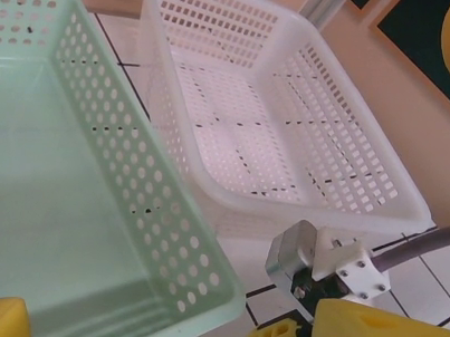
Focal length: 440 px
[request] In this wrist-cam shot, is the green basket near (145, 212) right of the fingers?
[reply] No.
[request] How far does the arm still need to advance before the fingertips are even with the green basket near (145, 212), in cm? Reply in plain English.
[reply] Moving straight along its axis, the tool tip reaches the level of the green basket near (145, 212) after 23.2 cm.
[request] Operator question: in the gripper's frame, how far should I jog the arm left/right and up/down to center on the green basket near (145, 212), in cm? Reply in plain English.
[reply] The in-plane displacement from the gripper axis to the green basket near (145, 212) amounts to 1.9 cm to the left and 12.5 cm down.
